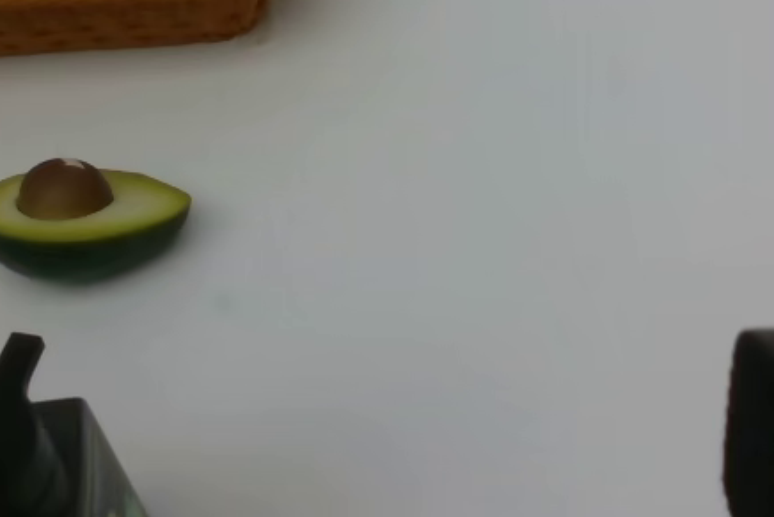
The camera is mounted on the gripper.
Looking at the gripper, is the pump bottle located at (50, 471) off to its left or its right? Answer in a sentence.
In the photo, the pump bottle located at (50, 471) is found to the left of the gripper.
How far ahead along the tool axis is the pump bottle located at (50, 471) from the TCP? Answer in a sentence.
The gripper's remaining advance to be level with the pump bottle located at (50, 471) is 12.5 centimetres.
